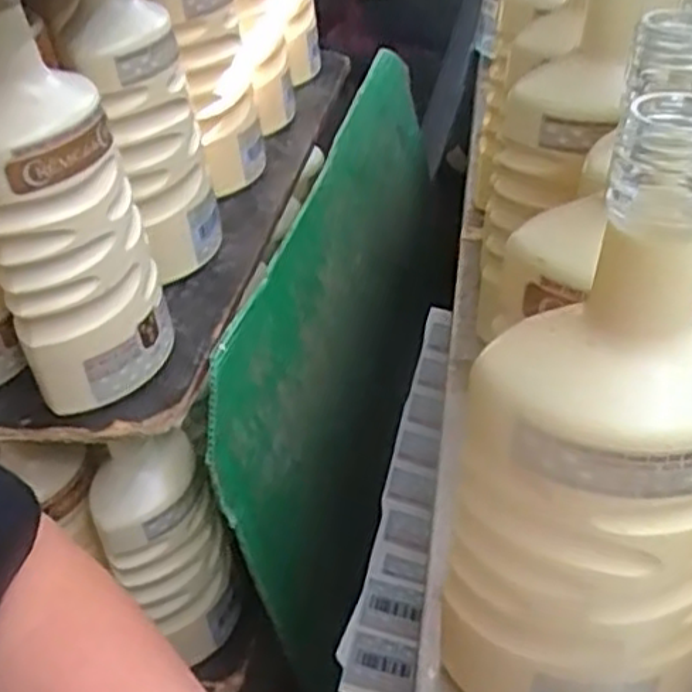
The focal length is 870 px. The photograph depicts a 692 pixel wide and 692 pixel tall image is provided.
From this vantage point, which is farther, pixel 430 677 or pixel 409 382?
pixel 409 382

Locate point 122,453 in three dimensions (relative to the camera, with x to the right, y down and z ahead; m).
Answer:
(-0.147, 0.071, 0.568)

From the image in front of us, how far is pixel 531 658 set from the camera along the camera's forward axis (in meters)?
0.324

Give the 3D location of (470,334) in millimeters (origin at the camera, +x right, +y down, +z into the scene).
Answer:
(79, -7, 552)

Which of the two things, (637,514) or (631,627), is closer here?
(637,514)

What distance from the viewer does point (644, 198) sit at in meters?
0.238

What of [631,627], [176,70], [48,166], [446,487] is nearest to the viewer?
[631,627]

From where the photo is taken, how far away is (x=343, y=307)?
704 mm

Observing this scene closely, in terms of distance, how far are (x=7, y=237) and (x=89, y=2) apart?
15.6cm

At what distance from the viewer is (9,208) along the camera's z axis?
419 mm

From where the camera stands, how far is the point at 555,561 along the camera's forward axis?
0.963ft

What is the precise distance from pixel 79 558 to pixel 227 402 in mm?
225

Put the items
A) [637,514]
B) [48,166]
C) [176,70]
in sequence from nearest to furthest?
[637,514] → [48,166] → [176,70]

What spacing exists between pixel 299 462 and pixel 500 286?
0.715 feet

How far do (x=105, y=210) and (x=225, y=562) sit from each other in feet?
1.021

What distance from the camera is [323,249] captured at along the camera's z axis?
0.678m

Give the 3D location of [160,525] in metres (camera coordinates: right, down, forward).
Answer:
(-0.123, 0.119, 0.574)

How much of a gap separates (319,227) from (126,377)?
231mm

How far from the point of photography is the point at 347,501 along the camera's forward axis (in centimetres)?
67.0

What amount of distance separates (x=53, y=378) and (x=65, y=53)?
0.191 meters

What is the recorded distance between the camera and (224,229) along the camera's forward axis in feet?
2.108

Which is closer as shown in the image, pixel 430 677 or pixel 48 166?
pixel 430 677

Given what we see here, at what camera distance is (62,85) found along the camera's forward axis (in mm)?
422
